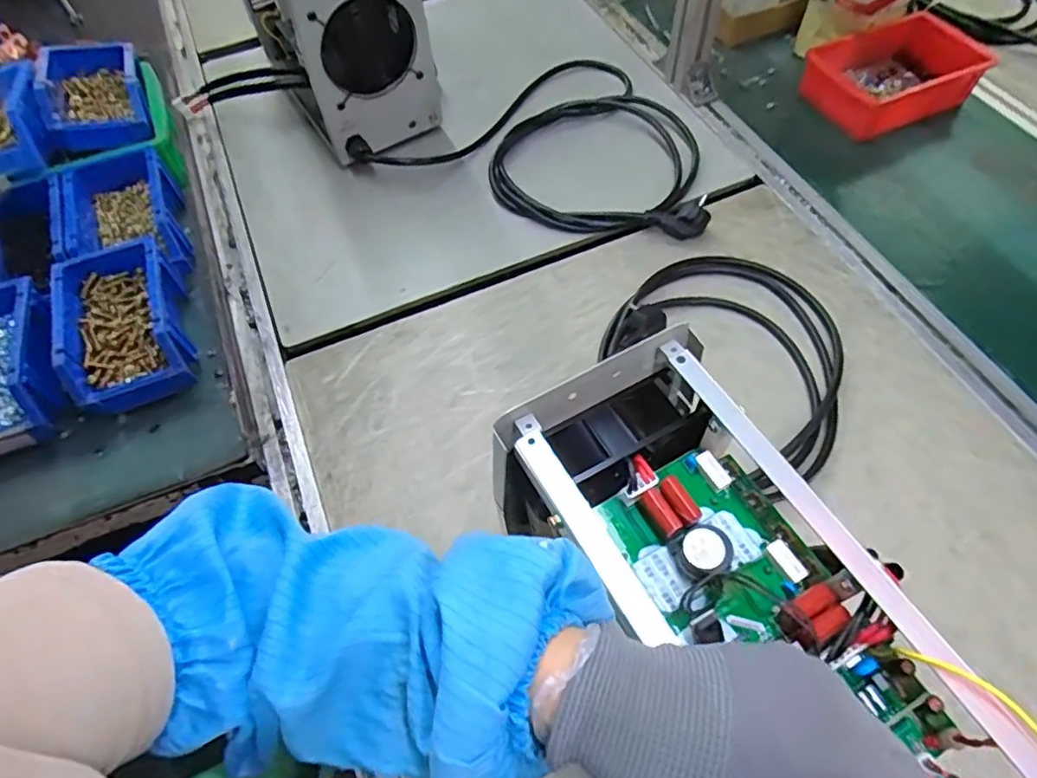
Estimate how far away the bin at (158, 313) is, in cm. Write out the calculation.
Opposite edges: (123, 243), (123, 412)
True size ~ 17.1 cm
Apparent size = 412 - 243 = 169 px
Focal length ~ 620 px
Depth = focal length * true size / apparent size = 620 * 17.1 / 169 = 62.7 cm
